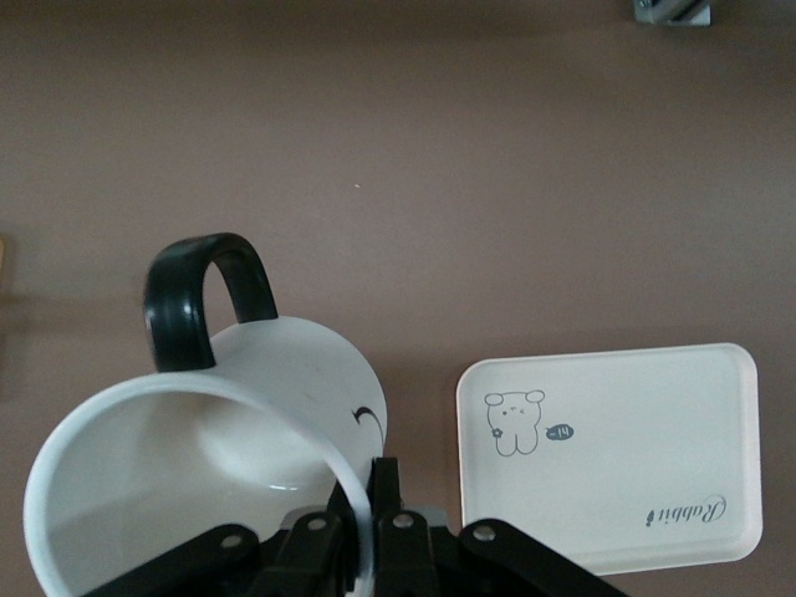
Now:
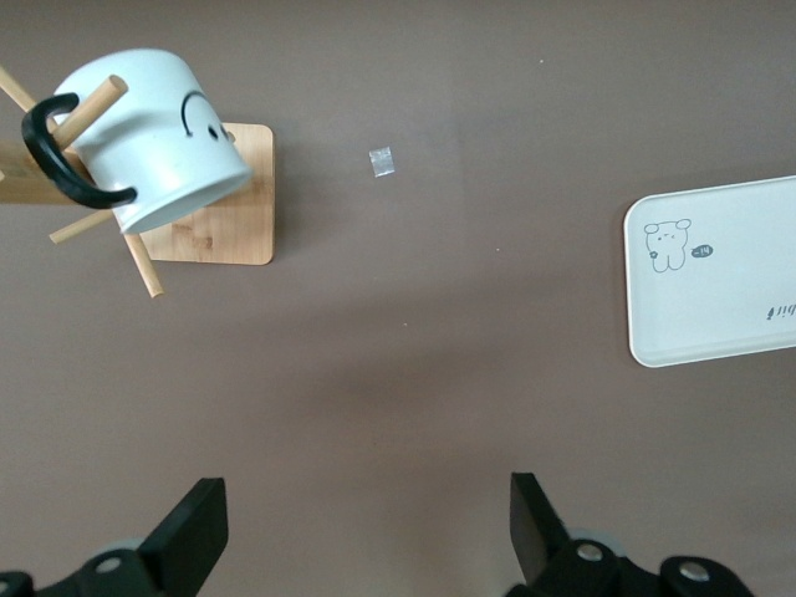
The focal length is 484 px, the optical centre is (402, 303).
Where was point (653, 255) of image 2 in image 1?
[496, 433]
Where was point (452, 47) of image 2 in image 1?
[247, 158]
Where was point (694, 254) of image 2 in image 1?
[550, 435]
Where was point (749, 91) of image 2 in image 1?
[613, 243]
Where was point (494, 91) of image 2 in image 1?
[297, 214]
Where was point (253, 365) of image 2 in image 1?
out of view
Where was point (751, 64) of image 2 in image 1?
[614, 213]
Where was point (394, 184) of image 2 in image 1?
hidden
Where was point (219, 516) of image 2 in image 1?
on the gripper
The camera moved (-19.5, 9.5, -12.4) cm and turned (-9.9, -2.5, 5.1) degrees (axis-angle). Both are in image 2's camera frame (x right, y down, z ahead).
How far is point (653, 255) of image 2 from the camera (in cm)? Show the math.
Match in image 1: (496, 433)
Lens distortion: small
With the camera's turn undone = (496, 433) rotated by (9.9, 2.5, -5.1) degrees = (522, 338)
Disparity in x = 522 - 653 = -131 px
Pixels from centre = 522 - 402 = 120 px
Depth = (focal length * move right - pixels from centre * move ahead) / disparity = (484 * (-19.5) - 120 * (-12.4)) / (-131) = (-9438 - (-1488)) / (-131) = -7950 / (-131) = 60.7 cm
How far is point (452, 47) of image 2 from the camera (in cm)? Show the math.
Match in image 1: (247, 158)
Lens distortion: small
With the camera's turn undone = (247, 158) rotated by (9.9, 2.5, -5.1) degrees = (244, 79)
Disparity in x = 244 - 452 = -208 px
Pixels from centre = 244 - 402 = -158 px
Depth = (focal length * move right - pixels from centre * move ahead) / disparity = (484 * (-19.5) - (-158) * (-12.4)) / (-208) = (-9438 - 1959.2) / (-208) = -11397.2 / (-208) = 54.8 cm
